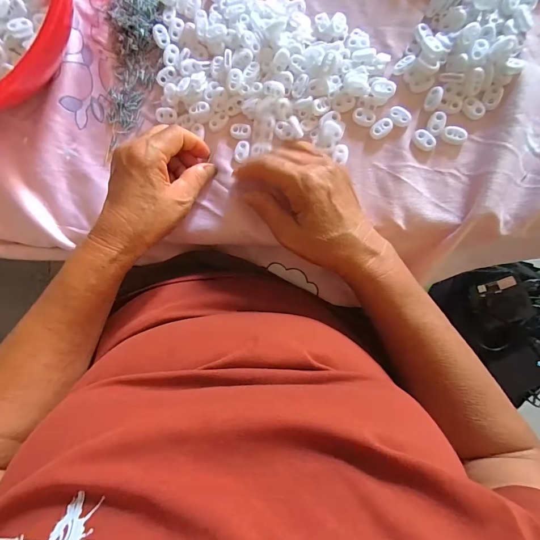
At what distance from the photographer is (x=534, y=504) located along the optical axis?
0.745ft

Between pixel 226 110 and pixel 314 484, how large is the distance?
12.86 inches

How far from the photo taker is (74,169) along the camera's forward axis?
363 millimetres

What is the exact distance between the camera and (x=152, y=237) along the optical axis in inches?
11.51

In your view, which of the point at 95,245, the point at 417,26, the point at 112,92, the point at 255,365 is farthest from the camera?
the point at 112,92

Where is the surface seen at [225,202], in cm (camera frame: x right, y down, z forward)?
(-4.5, -6.9, 33.6)

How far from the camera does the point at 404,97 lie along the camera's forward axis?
32.2cm

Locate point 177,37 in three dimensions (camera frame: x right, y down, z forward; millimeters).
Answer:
(-98, -246, 352)

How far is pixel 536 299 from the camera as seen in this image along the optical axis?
56.8 cm

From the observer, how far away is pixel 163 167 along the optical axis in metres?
0.29

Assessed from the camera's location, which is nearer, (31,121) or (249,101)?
(249,101)

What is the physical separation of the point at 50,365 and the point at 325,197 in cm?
26.3

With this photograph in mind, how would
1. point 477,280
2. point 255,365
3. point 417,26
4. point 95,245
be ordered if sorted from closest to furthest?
1. point 255,365
2. point 95,245
3. point 417,26
4. point 477,280

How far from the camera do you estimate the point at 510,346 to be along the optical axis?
517 mm

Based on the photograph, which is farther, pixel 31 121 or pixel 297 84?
pixel 31 121

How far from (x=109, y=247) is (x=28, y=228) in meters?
0.17

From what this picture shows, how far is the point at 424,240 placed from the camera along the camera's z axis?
315mm

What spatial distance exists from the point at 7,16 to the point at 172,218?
246 millimetres

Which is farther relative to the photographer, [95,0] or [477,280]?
[477,280]

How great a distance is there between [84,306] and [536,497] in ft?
1.21

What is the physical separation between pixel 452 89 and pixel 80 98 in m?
0.39

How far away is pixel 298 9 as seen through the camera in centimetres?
33.3

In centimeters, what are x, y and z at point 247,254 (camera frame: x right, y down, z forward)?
(-2.6, -1.7, 38.4)
